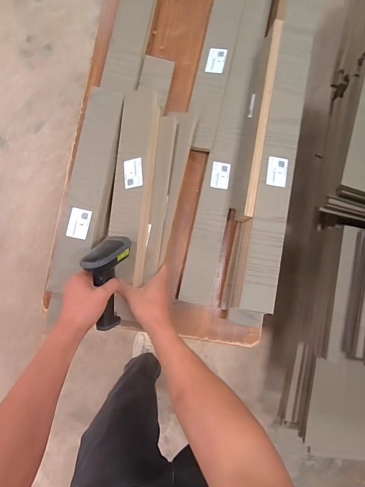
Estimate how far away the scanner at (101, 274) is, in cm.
51.6
